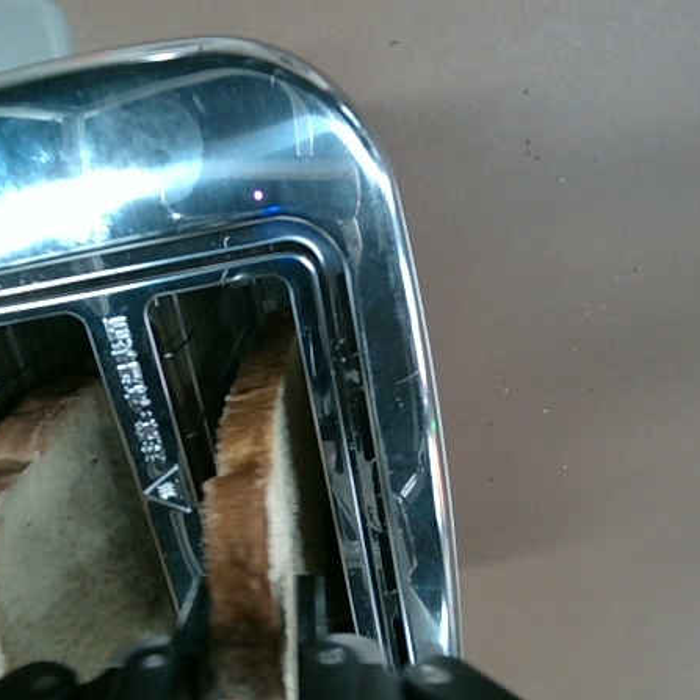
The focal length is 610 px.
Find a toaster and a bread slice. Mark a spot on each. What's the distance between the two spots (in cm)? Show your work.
Toaster: pixel (121, 210), depth ≈ 13.8 cm
Bread slice: pixel (44, 570), depth ≈ 14.9 cm
Offset across the image ≈ 8.9 cm
Depth offset = 14.9 − 13.8 = 1.1 cm
Straight-line distance = √(offset across the image² + depth offset²) = √(8.9² + 1.1²) = 9.0 cm
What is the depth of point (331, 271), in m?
0.14
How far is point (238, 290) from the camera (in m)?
0.18
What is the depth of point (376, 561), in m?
0.17
